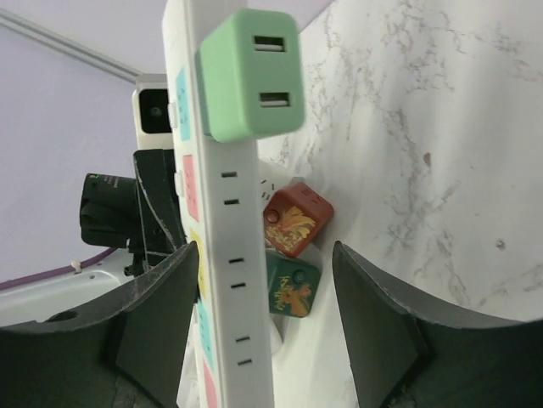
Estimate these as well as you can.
How far into the scene is the green plug at pixel (252, 72), counting from the camera?
=> approx. 109 mm
If I'm looking through this camera, how far away is the strip at pixel (225, 246)?
=> approx. 158 mm
What is the depth value of pixel (490, 99)?
=> approx. 245 mm
Is pixel (108, 189) more distant from the camera than 400 mm? Reply YES or NO.
=> NO
Find the distance between pixel (13, 281) and the camera.
=> approx. 347 mm
I need to know which is nearer the camera, pixel (30, 46) or pixel (300, 197).
=> pixel (300, 197)
Please report the distance between the lens and pixel (488, 19).
=> approx. 267 mm
Estimate depth: pixel (21, 64).
=> approx. 763 mm
